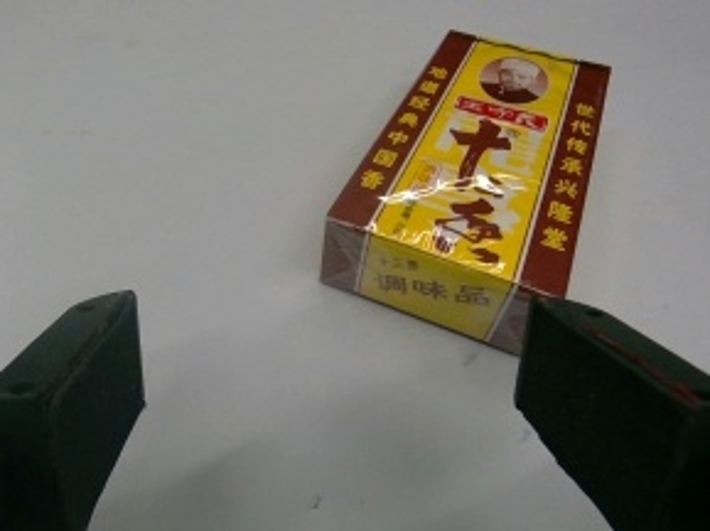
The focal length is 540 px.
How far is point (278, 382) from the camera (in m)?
0.13
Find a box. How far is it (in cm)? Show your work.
Position in the image: (453, 224)
Edges: (364, 161), (581, 215)
Apparent size = √((581 - 364)² + (215 - 161)²) = 224 px
True size ≈ 5.7 cm
Distance from the camera = focal length · true size / apparent size = 540 · 5.7 / 224 = 13.7 cm
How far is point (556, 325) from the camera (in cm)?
8.5
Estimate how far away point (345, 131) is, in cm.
19.7
